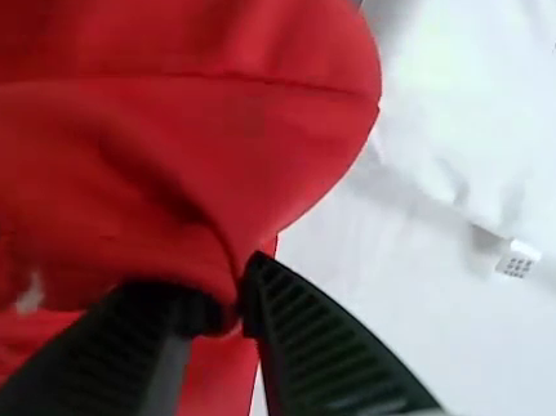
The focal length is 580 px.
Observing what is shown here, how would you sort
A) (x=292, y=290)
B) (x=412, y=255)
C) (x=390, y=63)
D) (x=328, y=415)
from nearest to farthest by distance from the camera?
(x=328, y=415) → (x=292, y=290) → (x=390, y=63) → (x=412, y=255)

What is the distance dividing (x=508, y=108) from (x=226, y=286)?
15.3 centimetres

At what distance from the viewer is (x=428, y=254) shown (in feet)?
0.822

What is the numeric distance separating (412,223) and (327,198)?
0.126 ft

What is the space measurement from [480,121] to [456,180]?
2.5 cm

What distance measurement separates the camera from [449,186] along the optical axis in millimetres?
224

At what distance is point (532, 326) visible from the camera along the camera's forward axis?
0.863 feet

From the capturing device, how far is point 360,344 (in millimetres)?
101

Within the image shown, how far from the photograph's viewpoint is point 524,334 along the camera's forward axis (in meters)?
0.263

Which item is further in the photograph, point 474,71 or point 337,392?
point 474,71

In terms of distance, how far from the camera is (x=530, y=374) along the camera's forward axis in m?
0.266

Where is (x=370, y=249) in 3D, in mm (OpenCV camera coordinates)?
(39, 17, 246)

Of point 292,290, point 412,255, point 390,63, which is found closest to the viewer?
point 292,290

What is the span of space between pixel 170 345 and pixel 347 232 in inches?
5.83

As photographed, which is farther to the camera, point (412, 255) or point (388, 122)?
point (412, 255)

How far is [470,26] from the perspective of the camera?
0.718 ft

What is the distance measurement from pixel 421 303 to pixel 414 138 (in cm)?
7.6

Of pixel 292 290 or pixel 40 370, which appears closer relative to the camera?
pixel 40 370

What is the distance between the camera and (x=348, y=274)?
246 mm

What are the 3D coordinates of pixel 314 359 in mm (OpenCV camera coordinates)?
(6, 25, 98)

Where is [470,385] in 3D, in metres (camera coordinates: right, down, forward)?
(0.084, 0.077, 0.262)

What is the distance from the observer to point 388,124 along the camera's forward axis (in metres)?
0.213

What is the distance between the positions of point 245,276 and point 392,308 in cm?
13.6
